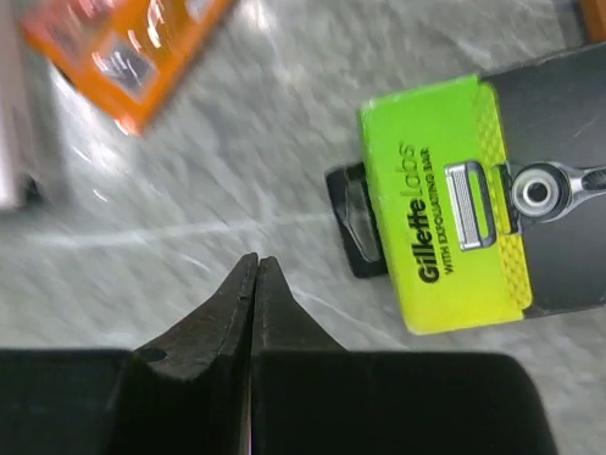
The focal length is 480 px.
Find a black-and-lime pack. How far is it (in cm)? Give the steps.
Location: (507, 182)
Edge pixels: (486, 76), (525, 318)
Size in the image = √((525 − 486)² + (318 − 76)²) = 245 px
Physical size ≈ 9.4 cm
Distance = focal length × physical size ÷ size in the image = 480 × 9.4 ÷ 245 = 18.4 cm
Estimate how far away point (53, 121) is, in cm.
23.8
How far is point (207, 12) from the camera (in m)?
0.22
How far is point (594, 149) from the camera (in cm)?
17.2
